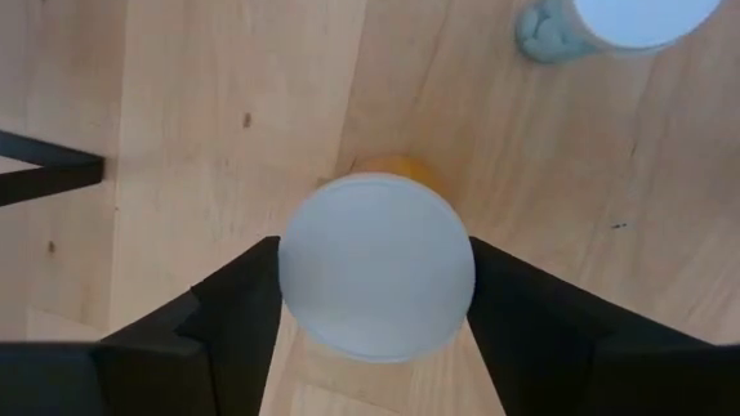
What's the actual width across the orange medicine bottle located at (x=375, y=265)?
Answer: roughly 4.4 cm
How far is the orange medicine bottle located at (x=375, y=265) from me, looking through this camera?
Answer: 9.1 cm or so.
